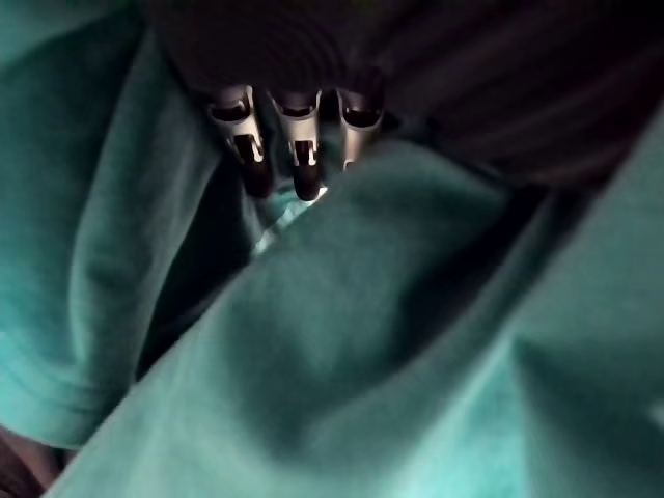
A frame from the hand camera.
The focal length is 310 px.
**Question:** Not the pixel distance, the real one: how far is the spot at 30,392 from the spot at 576,281?
A) 10 centimetres
B) 6 centimetres
**Answer:** A

**Question:** Not the pixel distance, the real one: how far is the spot at 611,270 from the spot at 532,384? Roughly is fine.
**Answer:** 2 centimetres

**Question:** Not the pixel distance, the real one: how far is the spot at 115,273 from the spot at 507,174?
A) 13 centimetres
B) 8 centimetres
C) 39 centimetres
D) 23 centimetres
**Answer:** B

**Question:** How far away from the viewer does the spot at 507,174 sit?
A) 9 centimetres
B) 6 centimetres
**Answer:** B

**Question:** Is the spot at 611,270 less than 2.2 centimetres from the camera?
A) No
B) Yes
**Answer:** A

**Question:** Under 10 centimetres from the camera, the spot at 532,384?
A) No
B) Yes
**Answer:** B

**Question:** Work out how far the spot at 576,281 is from the camera's viewpoint.
A) 5 centimetres
B) 3 centimetres
**Answer:** A

**Question:** Estimate how far from the lens the spot at 30,392 is.
A) 3 centimetres
B) 6 centimetres
C) 2 centimetres
D) 4 centimetres
**Answer:** B

